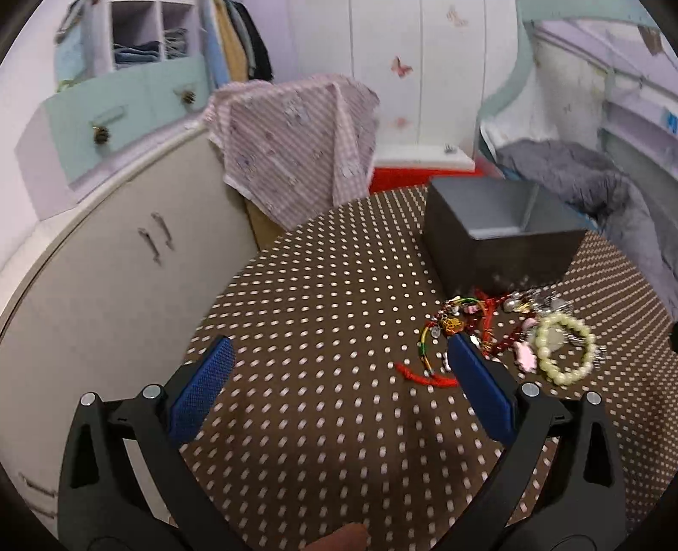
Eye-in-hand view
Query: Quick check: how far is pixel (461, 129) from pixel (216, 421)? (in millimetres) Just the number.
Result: 1763
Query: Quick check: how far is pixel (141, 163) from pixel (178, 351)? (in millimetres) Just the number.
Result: 537
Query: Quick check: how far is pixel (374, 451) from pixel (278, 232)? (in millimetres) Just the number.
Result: 1056
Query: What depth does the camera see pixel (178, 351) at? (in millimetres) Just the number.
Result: 659
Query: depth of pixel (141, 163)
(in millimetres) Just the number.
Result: 483
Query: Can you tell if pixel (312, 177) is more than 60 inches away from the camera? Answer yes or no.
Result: No.
